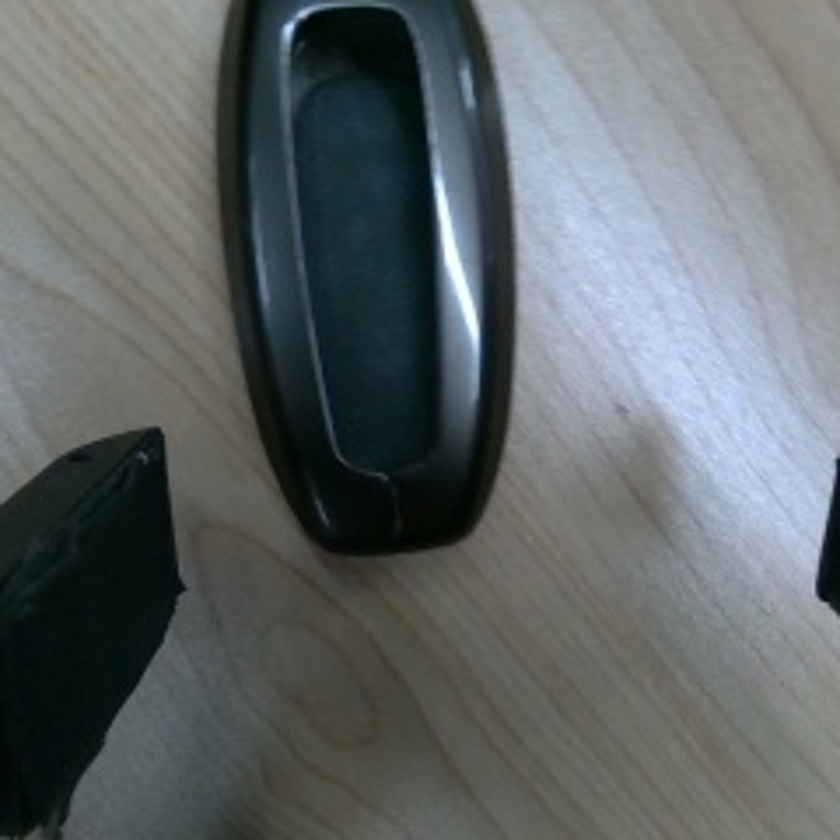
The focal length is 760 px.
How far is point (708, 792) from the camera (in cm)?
13.0
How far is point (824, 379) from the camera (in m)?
0.126
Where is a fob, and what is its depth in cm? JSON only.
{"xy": [369, 264], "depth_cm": 10.7}
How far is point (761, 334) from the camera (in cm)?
12.5
